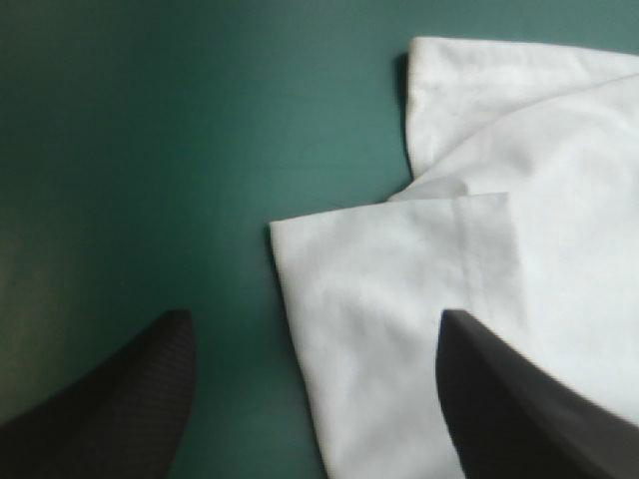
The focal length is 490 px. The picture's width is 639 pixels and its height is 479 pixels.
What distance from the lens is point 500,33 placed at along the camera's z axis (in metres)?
0.24

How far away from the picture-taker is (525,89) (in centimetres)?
23.9

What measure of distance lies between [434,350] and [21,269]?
6.35 inches

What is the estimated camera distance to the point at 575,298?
0.730ft

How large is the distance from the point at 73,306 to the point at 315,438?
0.343ft

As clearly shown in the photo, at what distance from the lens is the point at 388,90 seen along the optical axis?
0.22m

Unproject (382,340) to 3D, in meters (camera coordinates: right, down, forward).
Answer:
(0.028, 0.052, 0.205)

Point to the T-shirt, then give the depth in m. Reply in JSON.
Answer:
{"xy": [399, 299], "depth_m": 0.203}

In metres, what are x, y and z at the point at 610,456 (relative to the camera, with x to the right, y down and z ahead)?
(0.037, 0.031, 0.063)

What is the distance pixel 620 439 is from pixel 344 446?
143 millimetres

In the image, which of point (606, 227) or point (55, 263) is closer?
point (55, 263)

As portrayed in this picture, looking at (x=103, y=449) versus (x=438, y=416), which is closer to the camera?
(x=103, y=449)

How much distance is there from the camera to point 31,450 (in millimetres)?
63

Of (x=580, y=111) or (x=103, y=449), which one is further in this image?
(x=580, y=111)

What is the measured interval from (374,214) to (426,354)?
62 millimetres

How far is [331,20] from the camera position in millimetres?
223

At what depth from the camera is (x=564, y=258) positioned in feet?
0.75

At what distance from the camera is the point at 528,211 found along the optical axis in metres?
0.23
